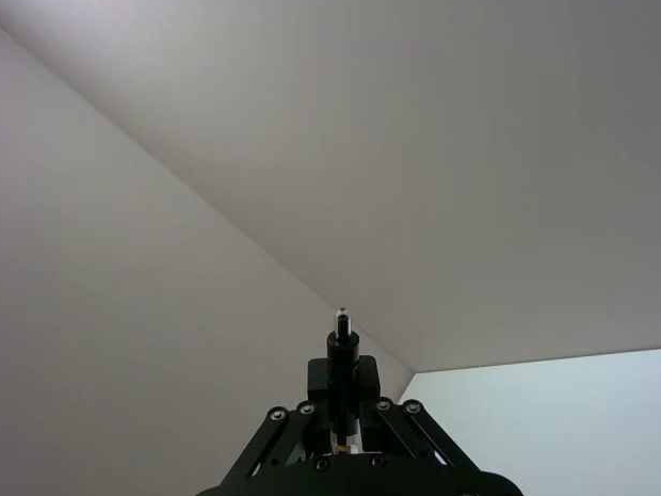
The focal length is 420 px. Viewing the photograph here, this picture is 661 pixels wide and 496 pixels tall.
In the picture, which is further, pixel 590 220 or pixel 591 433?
pixel 591 433

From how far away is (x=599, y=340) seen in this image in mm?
481

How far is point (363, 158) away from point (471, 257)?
17.4 centimetres

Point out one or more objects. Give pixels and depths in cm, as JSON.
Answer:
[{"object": "pen", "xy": [342, 348], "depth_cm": 15.4}]

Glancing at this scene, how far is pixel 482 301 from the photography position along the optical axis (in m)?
0.551

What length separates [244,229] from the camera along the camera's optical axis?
826 mm

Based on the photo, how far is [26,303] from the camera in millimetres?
664

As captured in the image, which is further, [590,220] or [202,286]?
[202,286]

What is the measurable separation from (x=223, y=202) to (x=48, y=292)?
321 mm

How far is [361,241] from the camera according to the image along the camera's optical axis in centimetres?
60.3

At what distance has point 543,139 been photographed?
331 millimetres

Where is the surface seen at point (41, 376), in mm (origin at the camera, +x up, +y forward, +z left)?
(-200, 649, 451)

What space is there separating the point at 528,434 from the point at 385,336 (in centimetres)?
33.4

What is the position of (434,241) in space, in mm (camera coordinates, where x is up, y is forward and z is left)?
(8, 510, -126)

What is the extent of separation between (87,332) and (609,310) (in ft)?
2.423

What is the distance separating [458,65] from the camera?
1.057 ft

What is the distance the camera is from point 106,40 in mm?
589

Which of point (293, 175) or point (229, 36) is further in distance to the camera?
point (293, 175)
